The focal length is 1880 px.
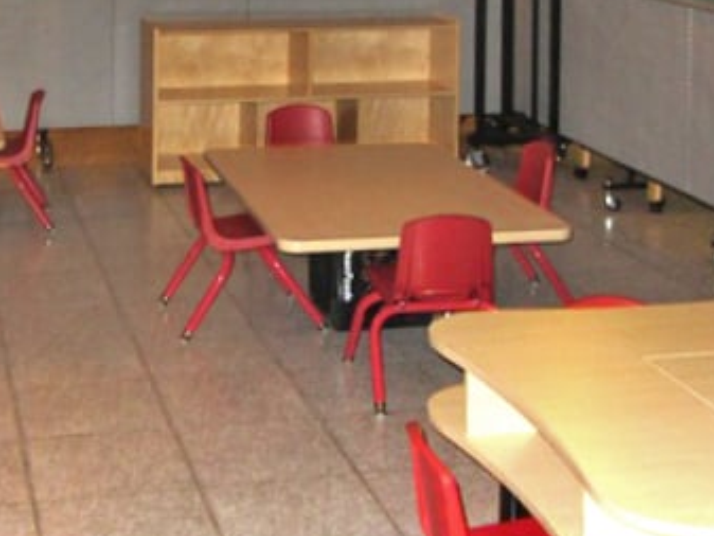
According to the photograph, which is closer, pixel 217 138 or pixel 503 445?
pixel 503 445

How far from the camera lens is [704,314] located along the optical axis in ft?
16.8

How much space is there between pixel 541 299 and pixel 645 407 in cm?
410

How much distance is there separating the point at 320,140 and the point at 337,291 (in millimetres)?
1454

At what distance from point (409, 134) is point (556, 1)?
4.07ft

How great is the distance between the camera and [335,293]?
7742mm

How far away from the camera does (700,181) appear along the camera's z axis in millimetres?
9792

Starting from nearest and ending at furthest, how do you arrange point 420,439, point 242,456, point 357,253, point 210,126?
point 420,439
point 242,456
point 357,253
point 210,126

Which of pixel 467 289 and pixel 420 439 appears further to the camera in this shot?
pixel 467 289

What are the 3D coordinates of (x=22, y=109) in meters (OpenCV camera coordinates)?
(-2.08, -0.99, 11.57)

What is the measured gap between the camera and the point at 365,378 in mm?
7097

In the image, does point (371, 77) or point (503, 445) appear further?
point (371, 77)

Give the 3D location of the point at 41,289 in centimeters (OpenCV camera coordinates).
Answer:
(-143, 10, 846)

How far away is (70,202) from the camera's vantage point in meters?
10.4

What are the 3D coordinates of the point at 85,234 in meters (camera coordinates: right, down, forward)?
(-1.39, -0.17, 9.61)

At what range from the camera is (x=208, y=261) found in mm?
9067

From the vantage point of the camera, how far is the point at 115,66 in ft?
38.4

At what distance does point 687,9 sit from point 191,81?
124 inches

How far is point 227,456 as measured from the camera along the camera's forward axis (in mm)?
6229

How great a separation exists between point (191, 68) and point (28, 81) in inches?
41.6

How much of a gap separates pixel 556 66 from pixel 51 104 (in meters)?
3.14

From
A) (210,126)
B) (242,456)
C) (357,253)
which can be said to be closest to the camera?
(242,456)

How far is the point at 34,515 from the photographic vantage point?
568 centimetres
